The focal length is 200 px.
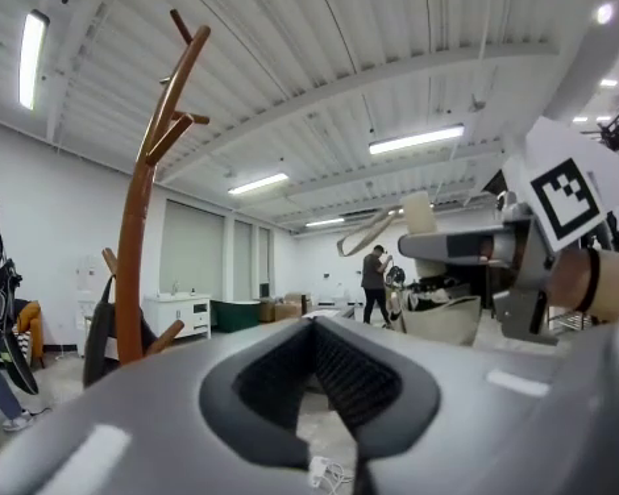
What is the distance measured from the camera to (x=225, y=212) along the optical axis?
4.22 metres

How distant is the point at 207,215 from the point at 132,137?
84.56 inches

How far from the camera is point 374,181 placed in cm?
368.0

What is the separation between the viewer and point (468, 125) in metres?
2.01

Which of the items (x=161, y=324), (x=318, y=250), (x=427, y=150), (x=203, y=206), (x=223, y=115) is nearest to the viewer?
(x=223, y=115)

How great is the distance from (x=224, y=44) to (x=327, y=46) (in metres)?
0.83

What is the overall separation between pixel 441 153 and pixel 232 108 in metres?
3.15

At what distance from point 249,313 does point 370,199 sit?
3.73 metres

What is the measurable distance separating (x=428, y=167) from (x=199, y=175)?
4129 millimetres

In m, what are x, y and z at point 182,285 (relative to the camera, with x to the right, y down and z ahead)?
(-2.249, 0.717, 3.198)

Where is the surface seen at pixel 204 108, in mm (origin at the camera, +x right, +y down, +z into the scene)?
(-1129, -1460, 1663)

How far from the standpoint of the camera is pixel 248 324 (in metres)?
3.88

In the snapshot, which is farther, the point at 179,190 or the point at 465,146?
the point at 179,190

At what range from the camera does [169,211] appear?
119.89 inches

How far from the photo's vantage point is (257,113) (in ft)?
6.07

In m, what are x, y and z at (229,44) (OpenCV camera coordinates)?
(-0.627, -1.565, 1.012)

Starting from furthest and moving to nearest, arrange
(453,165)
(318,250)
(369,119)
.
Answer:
(318,250) > (453,165) > (369,119)

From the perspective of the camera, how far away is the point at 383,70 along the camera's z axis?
1268mm

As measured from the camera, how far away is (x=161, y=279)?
9.288 ft

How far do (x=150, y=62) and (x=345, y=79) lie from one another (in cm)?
177.0

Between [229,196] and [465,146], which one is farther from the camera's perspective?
[229,196]

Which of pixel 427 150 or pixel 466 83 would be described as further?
pixel 427 150

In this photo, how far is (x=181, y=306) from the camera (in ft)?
8.89
